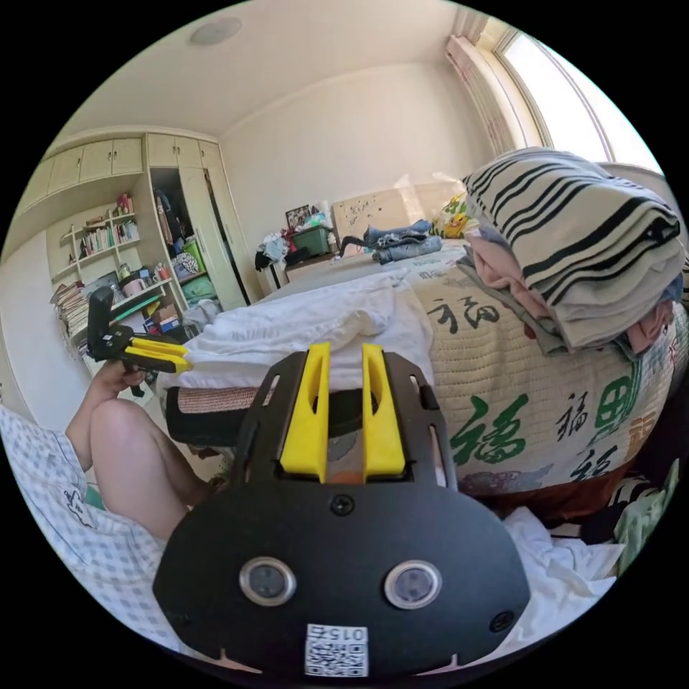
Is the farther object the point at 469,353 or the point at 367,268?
the point at 367,268

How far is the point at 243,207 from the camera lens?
2.566m

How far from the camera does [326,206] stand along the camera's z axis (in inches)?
94.26

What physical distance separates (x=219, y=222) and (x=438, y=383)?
3.505 m

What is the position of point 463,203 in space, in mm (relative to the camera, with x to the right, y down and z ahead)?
(1040, -1244, 1292)

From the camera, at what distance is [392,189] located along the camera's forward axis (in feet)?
6.902

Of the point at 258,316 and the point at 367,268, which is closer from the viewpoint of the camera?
the point at 258,316

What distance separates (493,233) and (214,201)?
3.532 m

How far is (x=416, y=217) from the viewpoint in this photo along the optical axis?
212.3cm

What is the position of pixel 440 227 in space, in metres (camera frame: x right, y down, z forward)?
(0.889, -1.093, 1.526)

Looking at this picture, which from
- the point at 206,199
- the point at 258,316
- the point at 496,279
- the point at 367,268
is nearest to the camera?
the point at 496,279

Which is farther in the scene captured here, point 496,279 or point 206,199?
point 206,199

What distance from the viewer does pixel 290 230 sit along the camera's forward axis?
2.427m

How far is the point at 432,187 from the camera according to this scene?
6.378 feet

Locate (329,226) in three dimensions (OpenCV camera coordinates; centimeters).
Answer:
(-17.6, -162.1, 241.5)

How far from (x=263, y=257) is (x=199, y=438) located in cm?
257.9

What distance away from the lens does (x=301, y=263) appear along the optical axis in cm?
237.6

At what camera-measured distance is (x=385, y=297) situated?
1.231 feet

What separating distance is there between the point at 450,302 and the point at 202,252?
9.982 feet

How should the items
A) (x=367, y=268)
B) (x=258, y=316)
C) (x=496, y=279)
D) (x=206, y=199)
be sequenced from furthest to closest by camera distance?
(x=206, y=199)
(x=367, y=268)
(x=258, y=316)
(x=496, y=279)

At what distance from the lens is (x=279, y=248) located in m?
2.362

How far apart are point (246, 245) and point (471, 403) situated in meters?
3.641

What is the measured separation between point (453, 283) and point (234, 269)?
324.2cm
